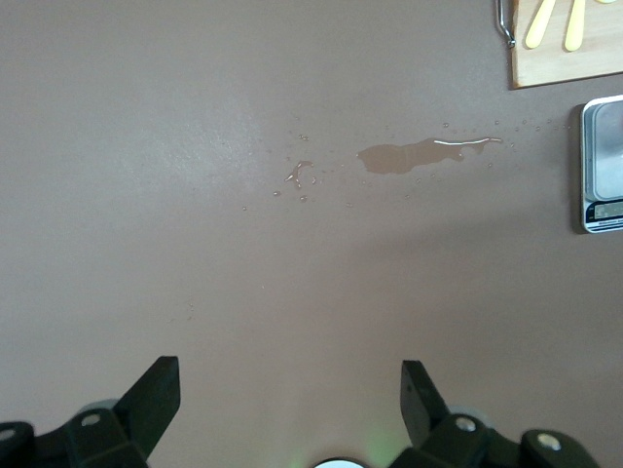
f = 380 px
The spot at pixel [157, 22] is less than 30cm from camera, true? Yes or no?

No.

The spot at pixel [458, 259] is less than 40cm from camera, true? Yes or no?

No.

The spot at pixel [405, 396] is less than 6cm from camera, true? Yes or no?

No.

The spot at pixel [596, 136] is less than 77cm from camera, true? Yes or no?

Yes.

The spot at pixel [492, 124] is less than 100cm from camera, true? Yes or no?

Yes.

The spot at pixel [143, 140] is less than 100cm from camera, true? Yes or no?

Yes.

